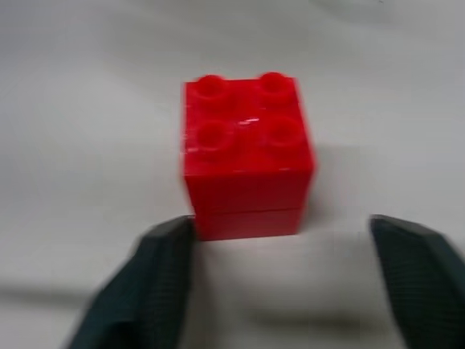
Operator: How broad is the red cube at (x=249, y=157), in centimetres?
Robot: Approx. 3.2 centimeters.
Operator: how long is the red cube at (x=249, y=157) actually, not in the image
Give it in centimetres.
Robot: Approx. 4.6 centimeters.
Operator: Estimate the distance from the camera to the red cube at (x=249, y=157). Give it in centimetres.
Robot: Approx. 7.8 centimeters.
